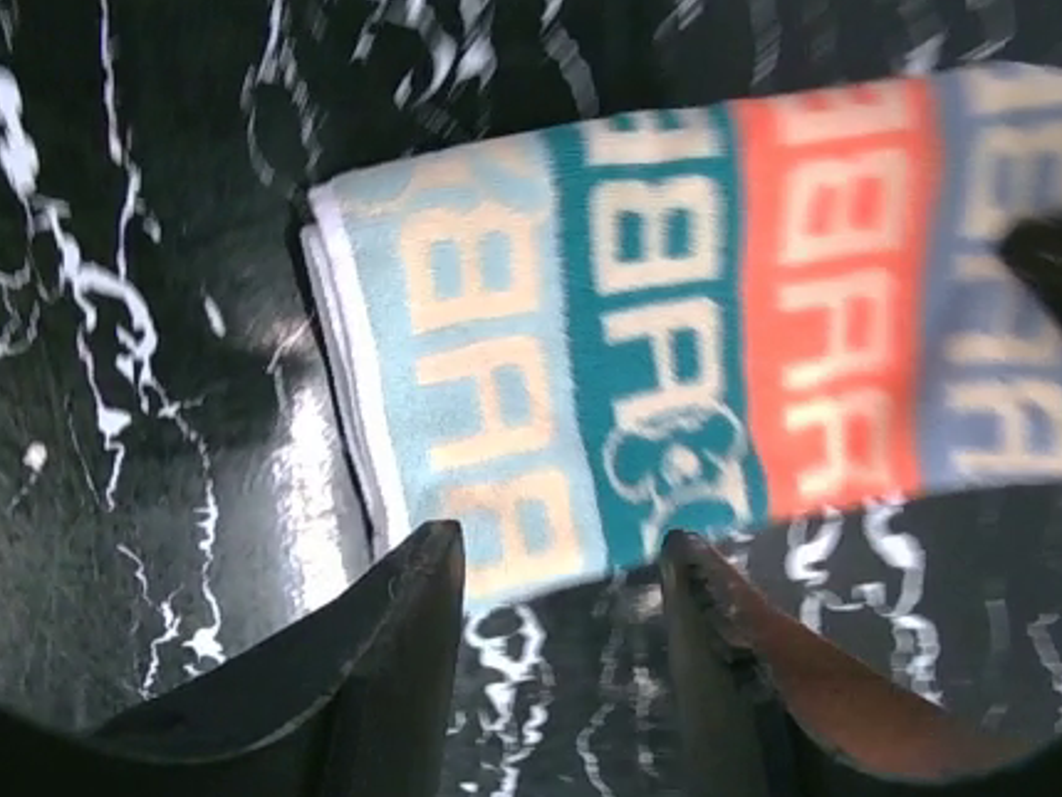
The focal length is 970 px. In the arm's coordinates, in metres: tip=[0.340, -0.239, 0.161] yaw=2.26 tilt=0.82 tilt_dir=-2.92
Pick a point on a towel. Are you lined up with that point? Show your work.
Towel: at (615, 330)
Going straight down, the gripper lands at: (338, 416)
Gap right in the image ≈ 0.082 m
Gap up in the image ≈ 0.026 m
Image right, in the arm's axes = (cos(yaw), sin(yaw)) = (cos(2.26), sin(2.26)) = (-0.636, 0.772)
Image up, in the arm's axes = (-sin(yaw), cos(yaw)) = (-0.772, -0.636)
Move = gap right · image right + gap up · image up = 0.082 · (-0.636, 0.772) + 0.026 · (-0.772, -0.636) = (-0.072, 0.047) m
New position = tip + move = (0.340, -0.239) + (-0.072, 0.047) = (0.268, -0.192) m
Length of the move = √((-0.072)² + 0.047²) = 0.086 m
Lined up (within 0.02 m)? 0.086 ≥ 0.02, so no
